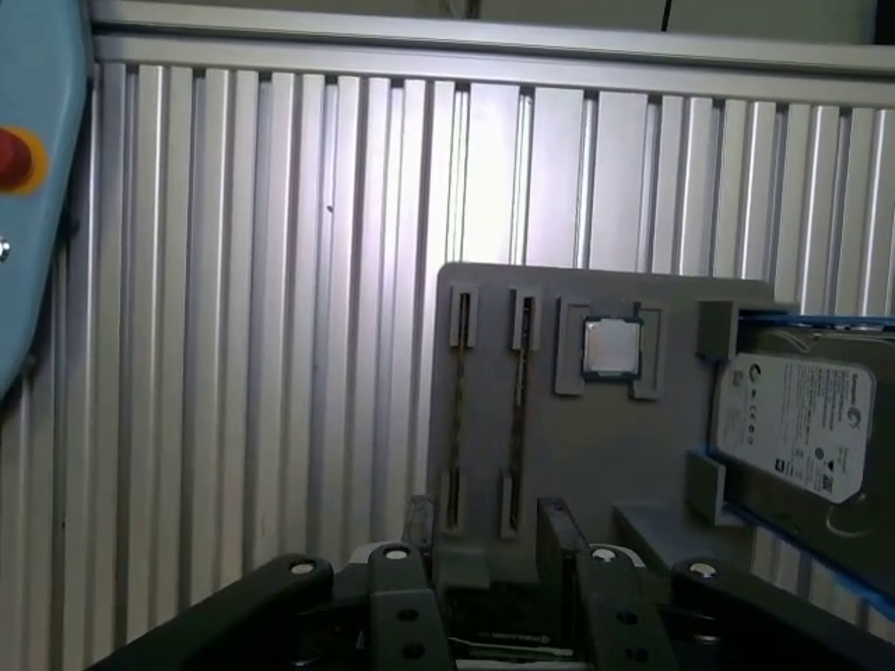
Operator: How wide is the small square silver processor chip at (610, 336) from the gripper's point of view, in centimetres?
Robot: 3.3 cm
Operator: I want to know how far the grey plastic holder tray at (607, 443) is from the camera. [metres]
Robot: 0.337 m
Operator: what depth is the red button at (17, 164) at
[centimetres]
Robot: 29.1 cm
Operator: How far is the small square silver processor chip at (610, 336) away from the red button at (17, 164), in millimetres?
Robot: 338 mm
